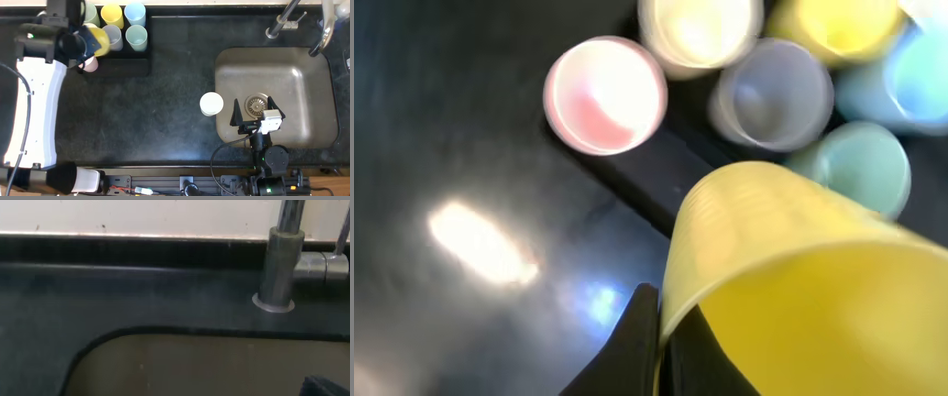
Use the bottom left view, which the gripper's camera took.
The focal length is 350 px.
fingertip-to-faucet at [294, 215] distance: 32.5 centimeters.
